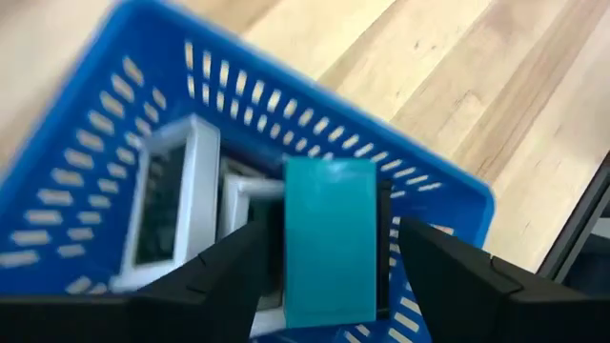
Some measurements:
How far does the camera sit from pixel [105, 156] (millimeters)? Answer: 114 mm
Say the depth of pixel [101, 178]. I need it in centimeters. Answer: 11.8 cm
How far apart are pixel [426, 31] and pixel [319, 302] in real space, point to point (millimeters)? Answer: 167 mm
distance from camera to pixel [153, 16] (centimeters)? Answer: 9.6 cm
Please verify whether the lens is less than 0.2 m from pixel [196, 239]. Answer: Yep
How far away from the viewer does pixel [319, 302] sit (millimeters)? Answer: 113 mm
